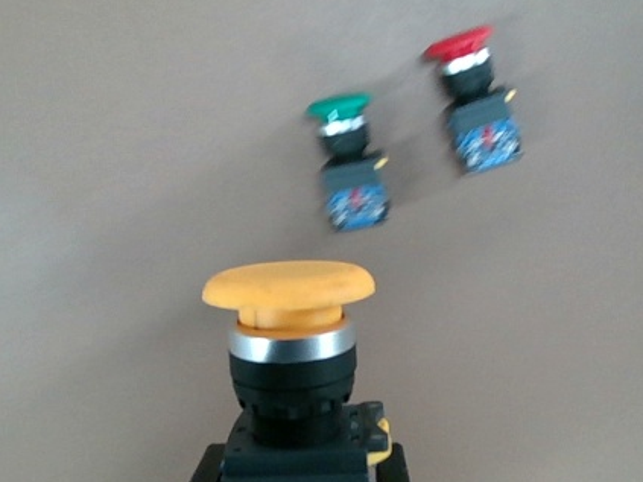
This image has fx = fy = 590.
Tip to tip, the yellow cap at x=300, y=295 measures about 38 millimetres.
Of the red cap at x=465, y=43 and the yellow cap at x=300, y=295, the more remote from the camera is the red cap.
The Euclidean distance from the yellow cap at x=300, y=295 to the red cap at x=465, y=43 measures 248 millimetres.
